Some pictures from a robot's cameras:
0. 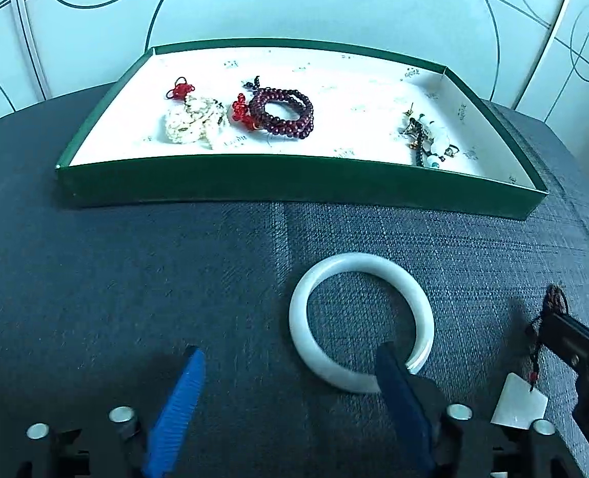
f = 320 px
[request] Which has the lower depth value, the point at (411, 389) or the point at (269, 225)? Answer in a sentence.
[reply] Between the point at (269, 225) and the point at (411, 389), the nearer to the camera turns out to be the point at (411, 389).
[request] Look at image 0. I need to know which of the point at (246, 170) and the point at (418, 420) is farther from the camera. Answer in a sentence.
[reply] Given the point at (246, 170) and the point at (418, 420), the farther one from the lens is the point at (246, 170).
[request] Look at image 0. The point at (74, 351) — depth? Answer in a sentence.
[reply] From the lens, the point at (74, 351) is about 4.7 inches away.
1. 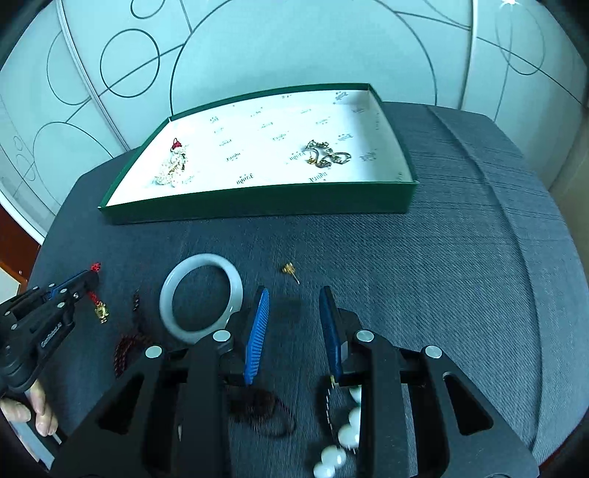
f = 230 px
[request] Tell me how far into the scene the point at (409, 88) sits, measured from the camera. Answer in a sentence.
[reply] The distance from the camera to the point at (409, 88) is 11.5 inches.
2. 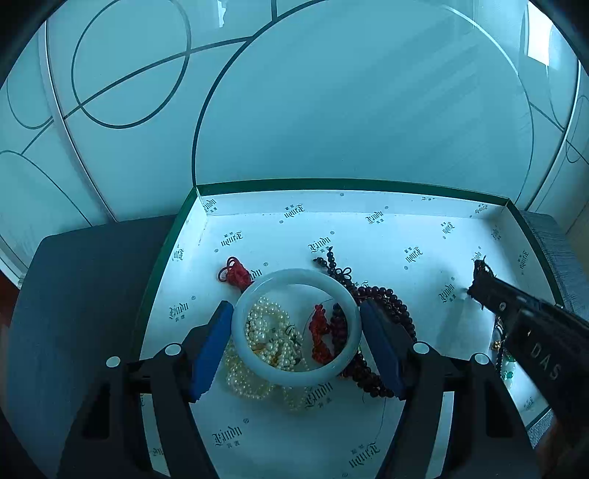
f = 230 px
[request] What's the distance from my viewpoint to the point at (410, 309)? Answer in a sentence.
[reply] Measured from the camera, the point at (410, 309) is 5.6 inches away.
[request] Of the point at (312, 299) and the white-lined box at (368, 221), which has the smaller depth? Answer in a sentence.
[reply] Looking at the point at (312, 299) and the white-lined box at (368, 221), what sits nearer the lens is the point at (312, 299).
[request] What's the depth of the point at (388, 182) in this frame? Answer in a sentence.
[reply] The z-distance from the camera to the point at (388, 182) is 7.0 inches.
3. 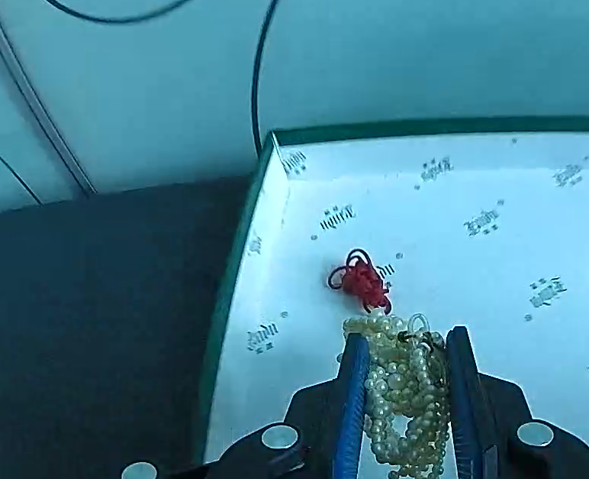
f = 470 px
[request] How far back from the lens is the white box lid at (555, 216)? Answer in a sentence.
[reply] The camera sees the white box lid at (555, 216) at a depth of 8.0 inches.
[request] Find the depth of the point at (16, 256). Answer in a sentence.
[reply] The point at (16, 256) lies at roughly 11.7 inches from the camera.
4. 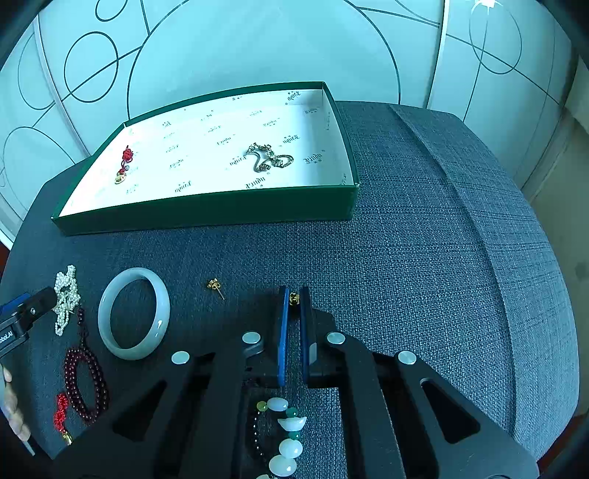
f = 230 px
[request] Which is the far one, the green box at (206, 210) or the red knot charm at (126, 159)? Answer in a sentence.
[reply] From the camera's viewpoint, the farther of the green box at (206, 210) and the red knot charm at (126, 159) is the red knot charm.
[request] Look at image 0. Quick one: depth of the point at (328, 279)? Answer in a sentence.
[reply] The depth at the point at (328, 279) is 6.2 inches.
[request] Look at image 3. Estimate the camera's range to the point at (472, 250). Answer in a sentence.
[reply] Judging by eye, the point at (472, 250) is 8.1 inches from the camera.
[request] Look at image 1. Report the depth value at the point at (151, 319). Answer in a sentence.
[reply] Along the camera's viewing axis, the point at (151, 319) is 5.9 inches out.
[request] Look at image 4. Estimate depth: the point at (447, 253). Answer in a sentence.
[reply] Judging by eye, the point at (447, 253) is 5.6 inches from the camera.
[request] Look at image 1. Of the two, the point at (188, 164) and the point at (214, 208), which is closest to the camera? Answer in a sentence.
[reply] Out of the point at (188, 164) and the point at (214, 208), closest to the camera is the point at (214, 208).
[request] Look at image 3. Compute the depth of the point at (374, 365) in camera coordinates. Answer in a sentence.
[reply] The camera is separated from the point at (374, 365) by 4.8 inches.
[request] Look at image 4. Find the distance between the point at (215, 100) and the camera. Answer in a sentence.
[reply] The point at (215, 100) lies at roughly 10.4 inches from the camera.
